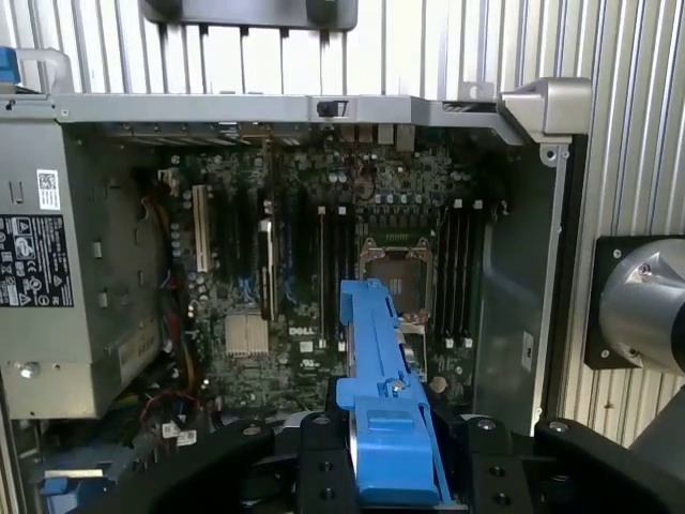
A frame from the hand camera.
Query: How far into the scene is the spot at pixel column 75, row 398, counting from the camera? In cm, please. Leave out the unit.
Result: 30.9
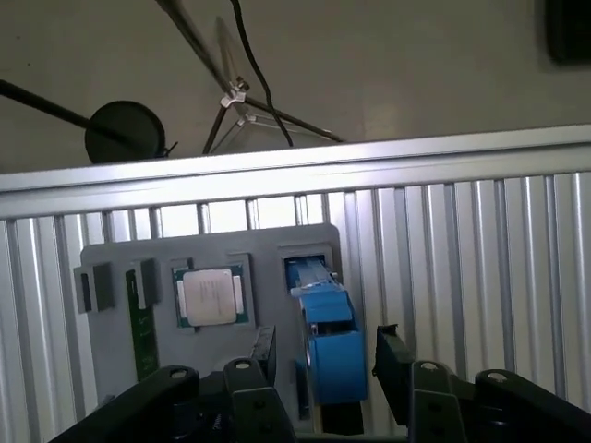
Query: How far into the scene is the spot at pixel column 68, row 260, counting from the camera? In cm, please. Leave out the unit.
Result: 29.7
